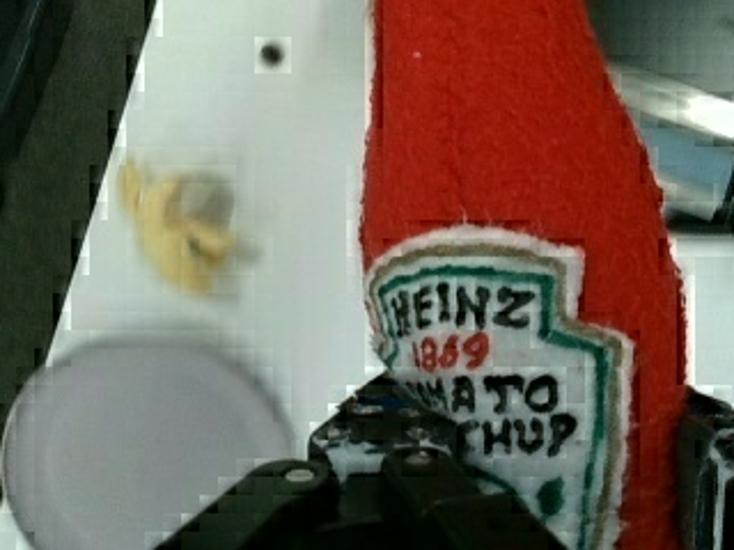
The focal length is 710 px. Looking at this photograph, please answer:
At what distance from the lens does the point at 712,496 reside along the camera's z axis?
0.121m

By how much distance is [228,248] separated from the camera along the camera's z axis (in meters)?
0.516

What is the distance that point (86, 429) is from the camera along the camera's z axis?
505mm

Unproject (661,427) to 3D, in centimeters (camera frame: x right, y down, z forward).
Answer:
(5.6, 2.9, 13.3)

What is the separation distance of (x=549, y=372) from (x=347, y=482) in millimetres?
42

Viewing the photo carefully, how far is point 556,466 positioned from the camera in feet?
0.427

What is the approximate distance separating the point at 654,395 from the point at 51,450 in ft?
1.545

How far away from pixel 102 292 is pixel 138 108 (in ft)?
0.444

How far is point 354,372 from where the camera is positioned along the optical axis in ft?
1.707

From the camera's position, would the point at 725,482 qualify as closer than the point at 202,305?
Yes

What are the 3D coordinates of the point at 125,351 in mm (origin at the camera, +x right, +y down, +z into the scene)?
(-172, 55, 510)

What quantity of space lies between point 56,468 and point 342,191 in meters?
0.280

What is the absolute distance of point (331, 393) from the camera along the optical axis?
0.520 metres

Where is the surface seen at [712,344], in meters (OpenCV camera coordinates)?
(0.259, 0.052, 0.527)

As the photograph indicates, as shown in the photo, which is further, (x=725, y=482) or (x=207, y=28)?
(x=207, y=28)

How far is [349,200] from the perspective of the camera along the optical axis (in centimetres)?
52.3

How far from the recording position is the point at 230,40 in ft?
1.711

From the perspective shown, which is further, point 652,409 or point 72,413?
point 72,413

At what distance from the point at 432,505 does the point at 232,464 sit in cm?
44.2

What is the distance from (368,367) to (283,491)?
0.421 m

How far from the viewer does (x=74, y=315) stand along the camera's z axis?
20.05 inches
